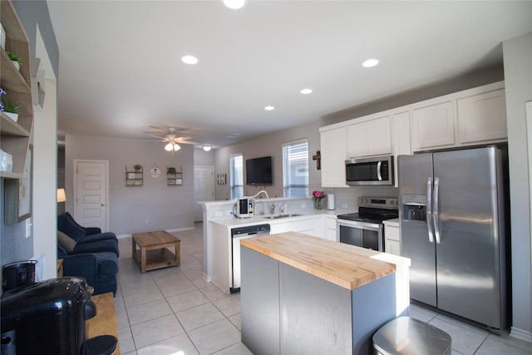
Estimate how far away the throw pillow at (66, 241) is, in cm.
356.6
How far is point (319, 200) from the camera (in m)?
4.79
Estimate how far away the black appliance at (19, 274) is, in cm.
94.8
